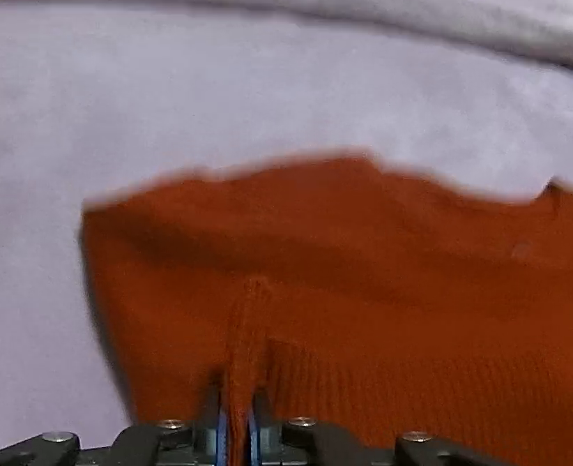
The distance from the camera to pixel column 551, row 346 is 219mm.
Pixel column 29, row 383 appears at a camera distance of 181mm.
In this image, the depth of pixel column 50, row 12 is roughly 479mm.
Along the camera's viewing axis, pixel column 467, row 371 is 195mm out.
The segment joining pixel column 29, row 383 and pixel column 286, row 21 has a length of 492mm.
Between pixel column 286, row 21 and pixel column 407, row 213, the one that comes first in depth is pixel column 407, row 213.
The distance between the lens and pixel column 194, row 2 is 545mm.
